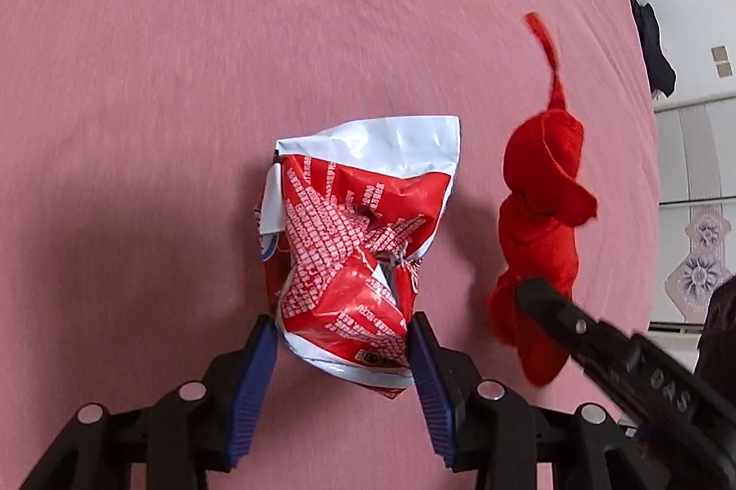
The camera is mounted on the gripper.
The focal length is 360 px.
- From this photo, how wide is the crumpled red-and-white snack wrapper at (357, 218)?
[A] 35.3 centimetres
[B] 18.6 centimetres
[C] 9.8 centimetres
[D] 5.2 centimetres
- D
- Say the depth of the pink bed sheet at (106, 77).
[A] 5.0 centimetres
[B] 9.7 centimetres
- B
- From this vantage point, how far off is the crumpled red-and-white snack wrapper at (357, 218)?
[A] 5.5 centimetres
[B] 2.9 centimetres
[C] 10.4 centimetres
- C
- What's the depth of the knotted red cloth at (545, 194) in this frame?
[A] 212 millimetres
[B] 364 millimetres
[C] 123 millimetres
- C
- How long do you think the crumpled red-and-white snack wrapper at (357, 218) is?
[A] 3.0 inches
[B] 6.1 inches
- A
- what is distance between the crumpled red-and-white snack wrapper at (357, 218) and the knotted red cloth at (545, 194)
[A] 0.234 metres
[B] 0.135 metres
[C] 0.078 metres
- C
